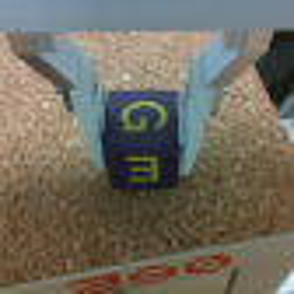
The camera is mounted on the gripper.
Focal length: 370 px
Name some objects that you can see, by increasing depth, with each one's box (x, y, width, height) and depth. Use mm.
white board: [0, 234, 294, 60], 202 mm
black object: [256, 32, 38, 76], 997 mm

